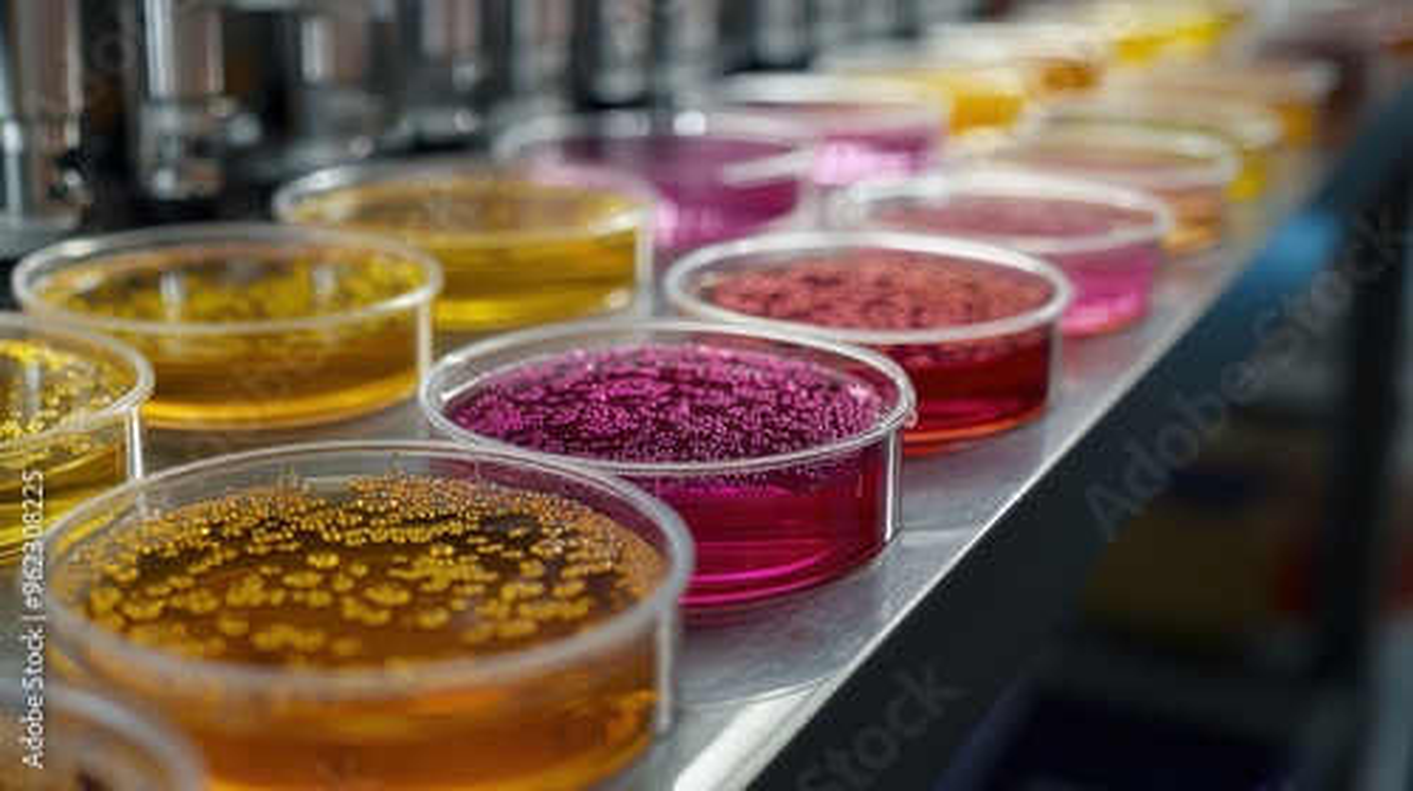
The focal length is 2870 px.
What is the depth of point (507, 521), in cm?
49.8
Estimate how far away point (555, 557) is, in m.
0.486
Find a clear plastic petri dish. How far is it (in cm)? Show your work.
Location: (702, 439)
Edge pixels: (436, 365), (894, 490)
Size in pixels = √((894 - 436)² + (490 - 365)²) = 475 px
Real size ≈ 8.9 cm
Distance = focal length · real size / size in pixels = 2870 · 8.9 / 475 = 53.8 cm
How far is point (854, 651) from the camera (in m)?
0.490
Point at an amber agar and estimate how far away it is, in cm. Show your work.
Location: (247, 320)
Edge pixels: (15, 292), (428, 337)
Size in pixels = √((428 - 15)² + (337 - 292)²) = 415 px
Real size ≈ 8.6 cm
Distance = focal length · real size / size in pixels = 2870 · 8.6 / 415 = 59.5 cm
